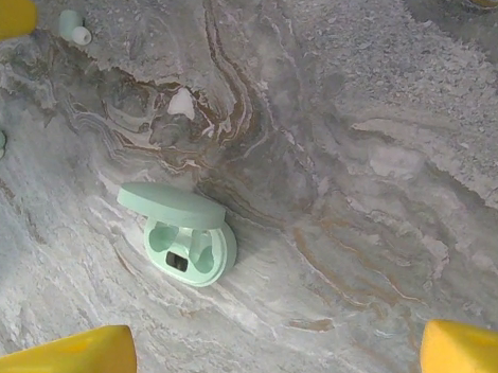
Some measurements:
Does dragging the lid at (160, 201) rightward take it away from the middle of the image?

no

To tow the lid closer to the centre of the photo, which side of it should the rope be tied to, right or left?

right

